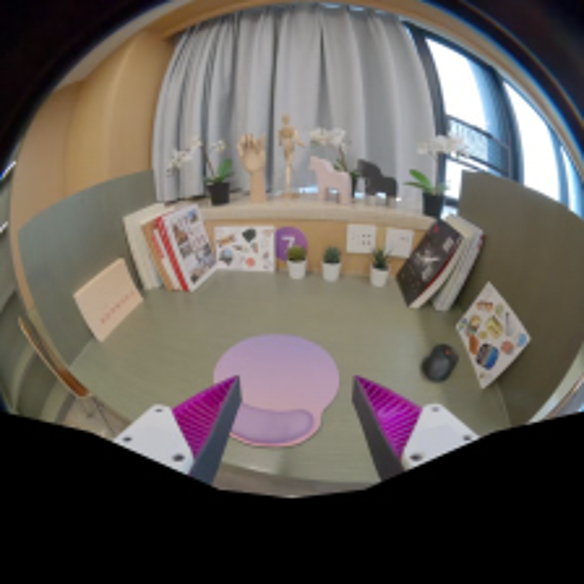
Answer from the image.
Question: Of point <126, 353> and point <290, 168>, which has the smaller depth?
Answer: point <126, 353>

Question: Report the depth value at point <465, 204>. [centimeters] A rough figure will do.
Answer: 47 centimetres

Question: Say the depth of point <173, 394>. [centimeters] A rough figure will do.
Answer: 35 centimetres

